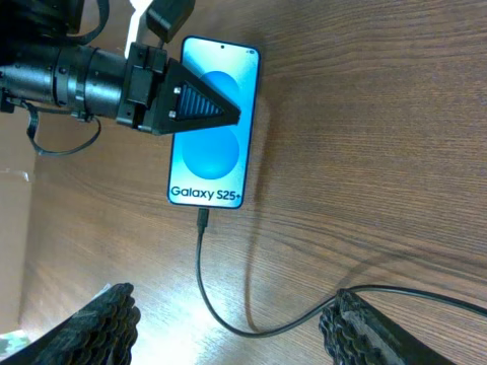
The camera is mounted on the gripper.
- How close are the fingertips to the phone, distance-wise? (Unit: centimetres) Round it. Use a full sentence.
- Measured at the fingertips, my distance to the phone is 24 cm.
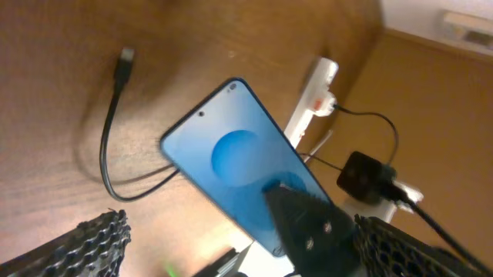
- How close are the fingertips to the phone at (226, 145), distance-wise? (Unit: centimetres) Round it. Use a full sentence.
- Measured at the fingertips, my distance to the phone is 9 cm.
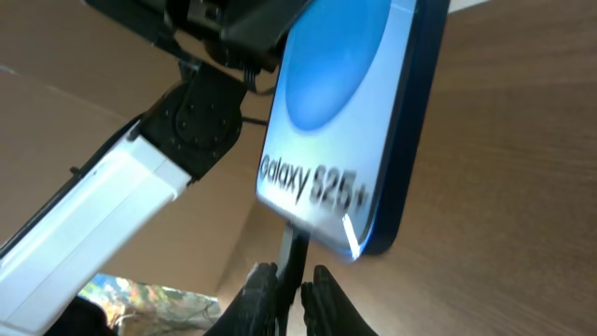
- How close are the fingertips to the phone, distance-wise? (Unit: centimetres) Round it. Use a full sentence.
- Measured at the fingertips, my distance to the phone is 6 cm.
